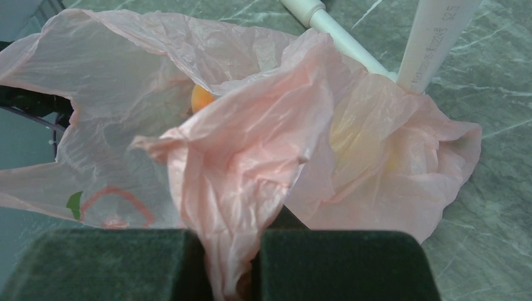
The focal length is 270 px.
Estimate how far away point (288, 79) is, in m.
0.100
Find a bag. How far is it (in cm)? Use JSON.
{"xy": [309, 113], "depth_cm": 9.9}
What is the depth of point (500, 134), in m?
0.275
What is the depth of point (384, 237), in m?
0.033
